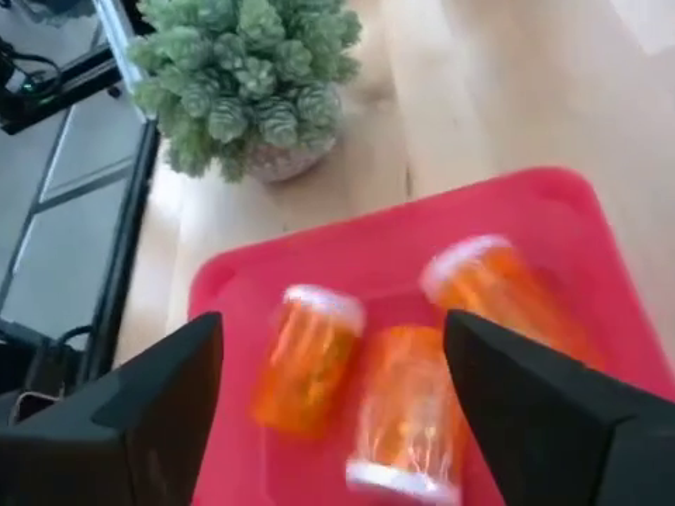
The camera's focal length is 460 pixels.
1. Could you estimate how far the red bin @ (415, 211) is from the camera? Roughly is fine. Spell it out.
Twenty-one centimetres
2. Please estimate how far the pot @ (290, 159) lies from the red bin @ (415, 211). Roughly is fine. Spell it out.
Eleven centimetres
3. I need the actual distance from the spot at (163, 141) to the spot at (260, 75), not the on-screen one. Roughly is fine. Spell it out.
Twenty-five centimetres
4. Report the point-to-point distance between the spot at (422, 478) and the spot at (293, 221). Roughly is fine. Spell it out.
Nineteen centimetres
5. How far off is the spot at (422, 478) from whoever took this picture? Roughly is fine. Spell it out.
Seventeen centimetres
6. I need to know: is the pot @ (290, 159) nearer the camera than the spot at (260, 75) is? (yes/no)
No
